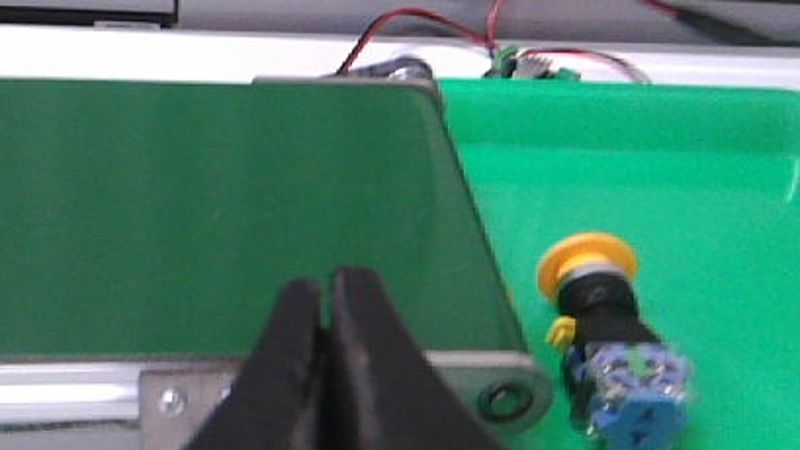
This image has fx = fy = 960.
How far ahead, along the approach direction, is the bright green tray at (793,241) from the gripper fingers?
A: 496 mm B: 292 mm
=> B
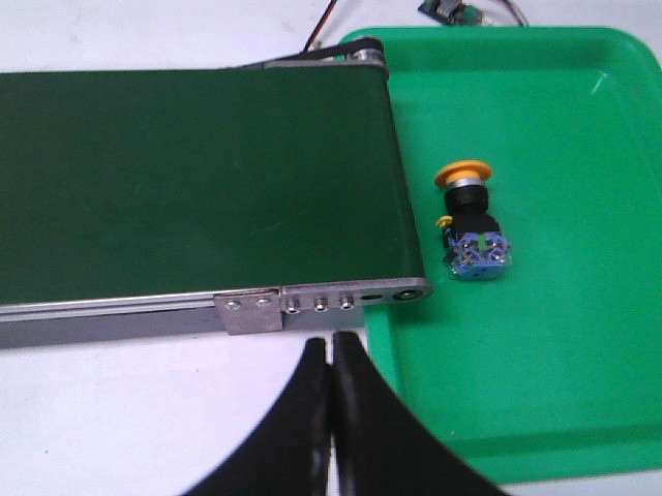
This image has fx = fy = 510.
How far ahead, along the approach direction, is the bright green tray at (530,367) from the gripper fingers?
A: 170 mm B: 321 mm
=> A
